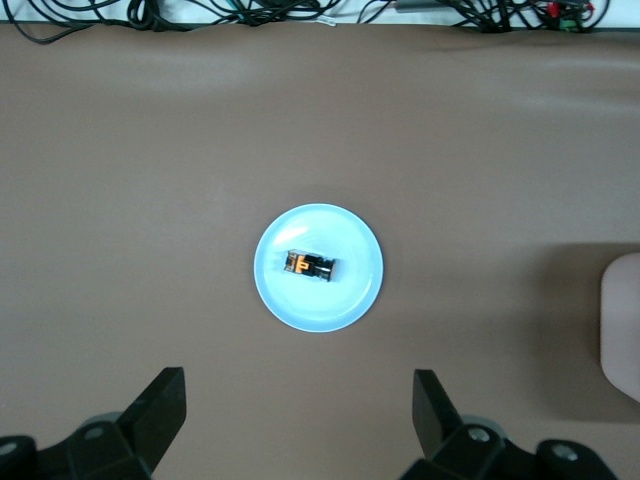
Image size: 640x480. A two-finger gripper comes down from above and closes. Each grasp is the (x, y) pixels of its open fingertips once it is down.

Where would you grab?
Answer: [[306, 281], [314, 248]]

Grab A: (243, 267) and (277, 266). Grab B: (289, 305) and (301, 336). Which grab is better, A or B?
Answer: A

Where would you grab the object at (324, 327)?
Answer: [[345, 302], [362, 323]]

